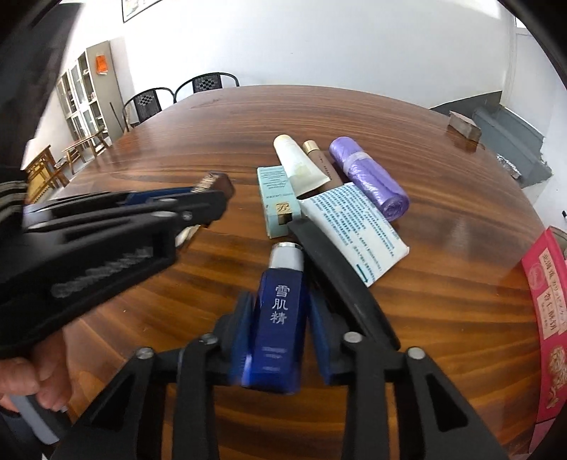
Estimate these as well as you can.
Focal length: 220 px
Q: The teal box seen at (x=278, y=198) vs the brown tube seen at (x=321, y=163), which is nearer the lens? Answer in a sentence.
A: Comparing how far the teal box seen at (x=278, y=198) and the brown tube seen at (x=321, y=163) are from the camera, the nearer is the teal box.
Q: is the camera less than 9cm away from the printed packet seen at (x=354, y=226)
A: No.
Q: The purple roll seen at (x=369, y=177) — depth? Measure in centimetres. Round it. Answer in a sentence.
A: From the viewpoint of this photo, the purple roll seen at (x=369, y=177) is 17cm away.
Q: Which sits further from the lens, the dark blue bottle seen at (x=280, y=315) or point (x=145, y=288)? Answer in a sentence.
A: Comparing how far point (x=145, y=288) and the dark blue bottle seen at (x=280, y=315) are from the camera, the farther is point (x=145, y=288).
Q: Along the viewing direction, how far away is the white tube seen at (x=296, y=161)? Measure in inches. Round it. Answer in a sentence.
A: The distance from the camera to the white tube seen at (x=296, y=161) is 8in.
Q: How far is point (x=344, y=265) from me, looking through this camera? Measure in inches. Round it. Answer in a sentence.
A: From the viewpoint of this photo, point (x=344, y=265) is 4in away.
